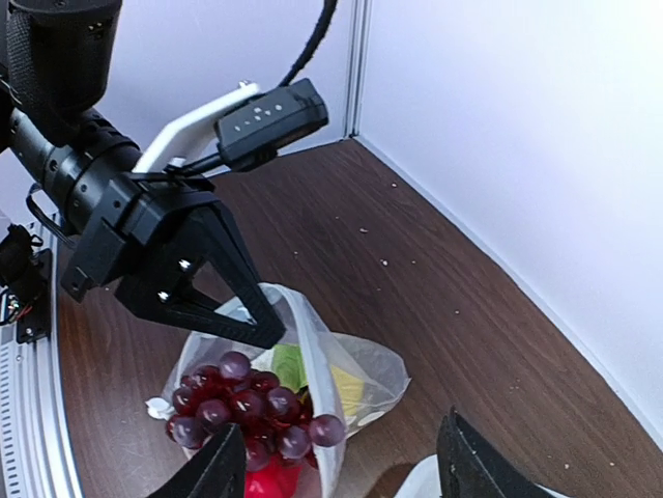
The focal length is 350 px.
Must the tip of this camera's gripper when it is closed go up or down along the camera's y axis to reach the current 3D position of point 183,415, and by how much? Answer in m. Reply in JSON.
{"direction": "down", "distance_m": 0.042}

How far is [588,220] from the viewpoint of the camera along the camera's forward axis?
41.3 centimetres

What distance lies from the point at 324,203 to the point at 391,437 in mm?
418

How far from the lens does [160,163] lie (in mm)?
149

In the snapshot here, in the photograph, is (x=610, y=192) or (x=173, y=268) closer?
(x=173, y=268)

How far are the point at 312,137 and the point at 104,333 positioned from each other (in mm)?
591

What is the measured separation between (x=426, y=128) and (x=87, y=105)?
2.032ft

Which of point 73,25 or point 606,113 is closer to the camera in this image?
point 73,25

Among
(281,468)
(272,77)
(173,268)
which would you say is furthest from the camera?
(272,77)

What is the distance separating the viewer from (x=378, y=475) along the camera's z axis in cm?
33.2

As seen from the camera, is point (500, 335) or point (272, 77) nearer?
point (500, 335)

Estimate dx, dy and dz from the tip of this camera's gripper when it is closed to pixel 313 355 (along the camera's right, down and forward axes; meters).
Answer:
(-0.014, 0.003, 0.088)

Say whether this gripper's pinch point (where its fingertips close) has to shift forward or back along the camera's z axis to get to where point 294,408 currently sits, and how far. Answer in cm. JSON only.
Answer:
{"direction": "forward", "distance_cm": 9.6}

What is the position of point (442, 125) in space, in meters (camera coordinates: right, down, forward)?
(0.198, -0.227, 0.610)

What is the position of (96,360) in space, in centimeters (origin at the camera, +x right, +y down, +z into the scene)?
(-33.4, 15.8, 39.4)

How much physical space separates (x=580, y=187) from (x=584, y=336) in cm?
24.1

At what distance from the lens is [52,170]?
138 mm

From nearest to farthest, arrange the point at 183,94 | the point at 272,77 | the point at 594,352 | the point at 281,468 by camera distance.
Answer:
the point at 281,468 → the point at 594,352 → the point at 183,94 → the point at 272,77

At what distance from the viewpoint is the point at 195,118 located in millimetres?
143

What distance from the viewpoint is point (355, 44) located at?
2.348 feet

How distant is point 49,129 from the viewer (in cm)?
12.5

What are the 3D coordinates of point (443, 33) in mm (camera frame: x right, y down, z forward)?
(189, -375, 522)

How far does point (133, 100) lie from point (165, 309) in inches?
22.65

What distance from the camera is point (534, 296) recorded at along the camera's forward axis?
531mm

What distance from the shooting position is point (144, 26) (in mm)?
466

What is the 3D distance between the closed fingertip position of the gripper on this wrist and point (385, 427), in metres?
0.327

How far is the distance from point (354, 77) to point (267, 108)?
722 millimetres
